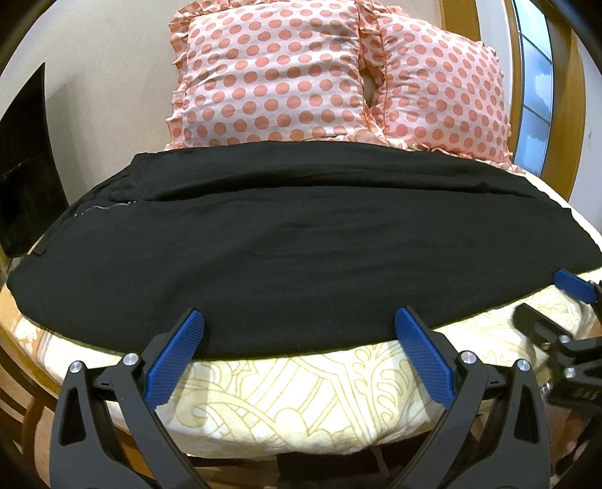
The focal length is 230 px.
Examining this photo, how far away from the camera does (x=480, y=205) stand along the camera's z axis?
0.219m

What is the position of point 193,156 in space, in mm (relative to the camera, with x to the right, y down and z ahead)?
(-203, -172, 382)

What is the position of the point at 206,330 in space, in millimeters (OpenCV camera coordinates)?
(-51, 45, 112)

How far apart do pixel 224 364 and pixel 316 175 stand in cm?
21.3

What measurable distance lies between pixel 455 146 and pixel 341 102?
0.288 m

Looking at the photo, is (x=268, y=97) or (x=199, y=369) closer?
(x=199, y=369)

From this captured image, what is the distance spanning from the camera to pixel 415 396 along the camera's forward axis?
0.264 feet

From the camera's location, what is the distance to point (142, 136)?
1.716ft

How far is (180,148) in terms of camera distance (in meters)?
0.468

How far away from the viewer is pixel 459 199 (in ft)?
0.746

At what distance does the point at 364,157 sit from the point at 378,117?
10.66 inches

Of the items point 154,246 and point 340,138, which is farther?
point 340,138

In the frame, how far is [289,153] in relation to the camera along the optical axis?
32.5 centimetres

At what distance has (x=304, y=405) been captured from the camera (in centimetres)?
8.4

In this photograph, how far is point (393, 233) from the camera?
175mm

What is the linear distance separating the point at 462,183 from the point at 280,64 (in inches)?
15.97

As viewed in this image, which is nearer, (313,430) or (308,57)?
(313,430)
